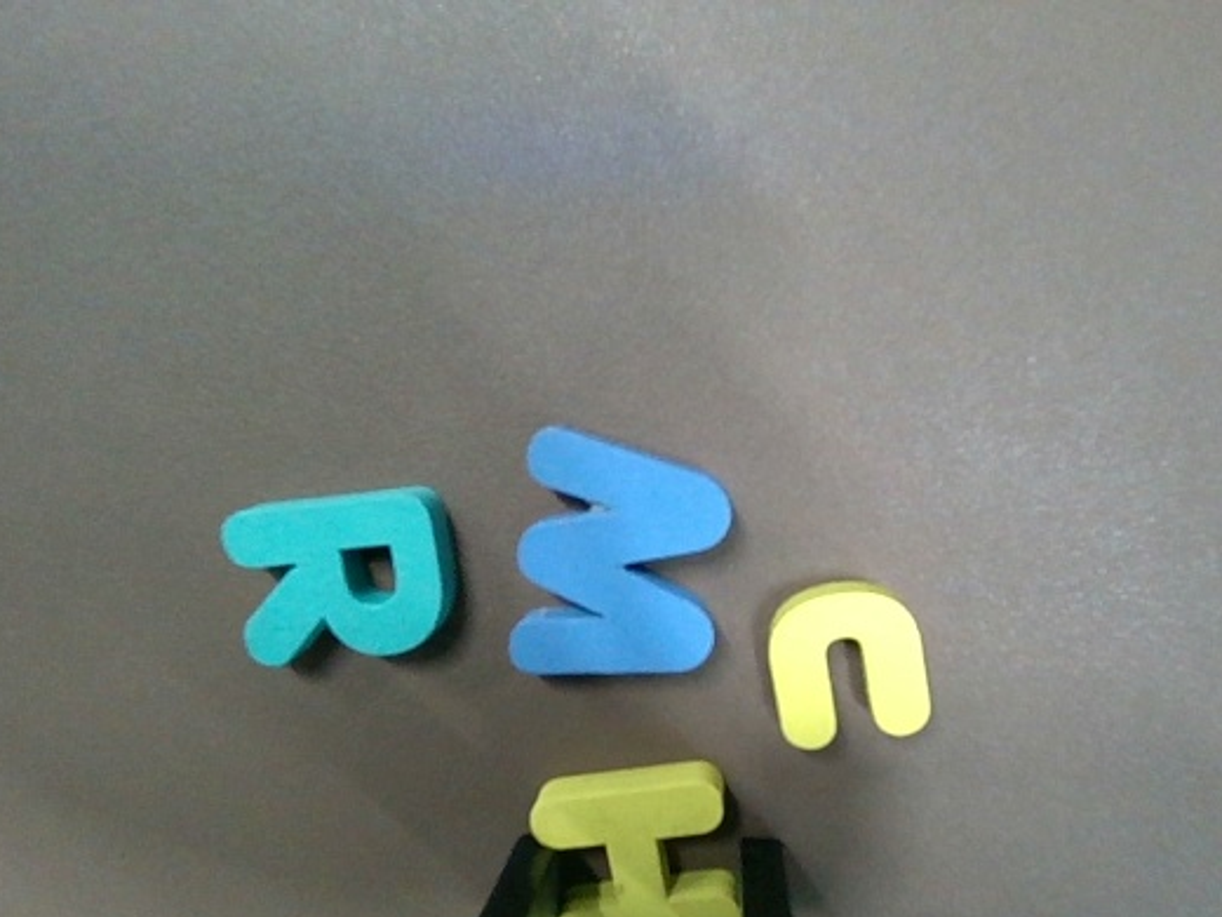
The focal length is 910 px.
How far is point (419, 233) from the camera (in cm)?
13.6
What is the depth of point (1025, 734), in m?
0.148
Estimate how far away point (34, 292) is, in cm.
14.0
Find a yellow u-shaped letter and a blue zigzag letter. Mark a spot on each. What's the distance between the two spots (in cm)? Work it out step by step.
Yellow u-shaped letter: pixel (821, 617), depth ≈ 13.7 cm
Blue zigzag letter: pixel (654, 506), depth ≈ 13.5 cm
Gap in the image plane ≈ 3.0 cm
Depth gap = 13.7 - 13.5 = 0.2 cm
Total distance = √(gap in the image plane² + depth gap²) = √(3.0² + 0.2²) = 3.0 cm
